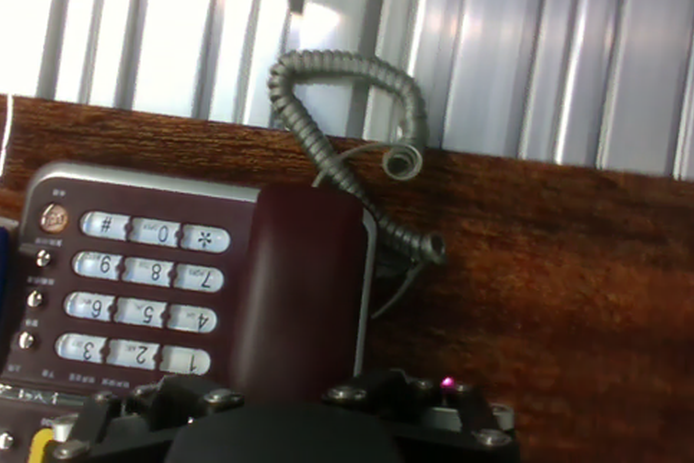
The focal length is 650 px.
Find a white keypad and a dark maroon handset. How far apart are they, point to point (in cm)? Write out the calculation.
White keypad: pixel (104, 225), depth ≈ 29.8 cm
Dark maroon handset: pixel (301, 312), depth ≈ 28.8 cm
Offset in the image plane ≈ 9.8 cm
Depth offset = 29.8 − 28.8 = 1.0 cm
Total distance = √(offset in the image plane² + depth offset²) = √(9.8² + 1.0²) = 9.9 cm
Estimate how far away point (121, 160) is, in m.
0.328
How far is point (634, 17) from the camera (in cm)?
32.4
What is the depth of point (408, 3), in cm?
32.8
